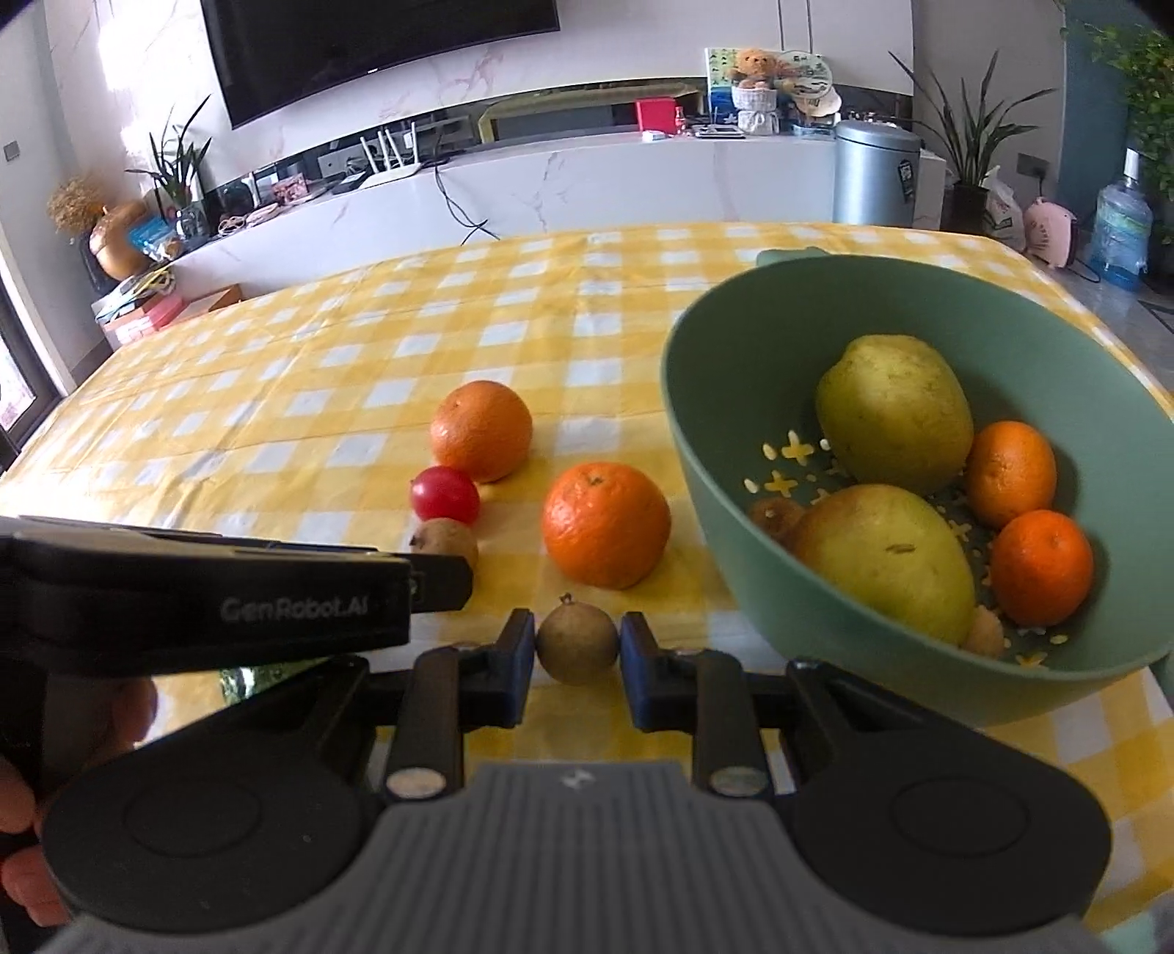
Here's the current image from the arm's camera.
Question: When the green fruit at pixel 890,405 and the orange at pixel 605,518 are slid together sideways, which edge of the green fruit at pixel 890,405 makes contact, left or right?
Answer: left

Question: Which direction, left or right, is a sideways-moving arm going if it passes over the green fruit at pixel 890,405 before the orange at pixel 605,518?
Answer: left

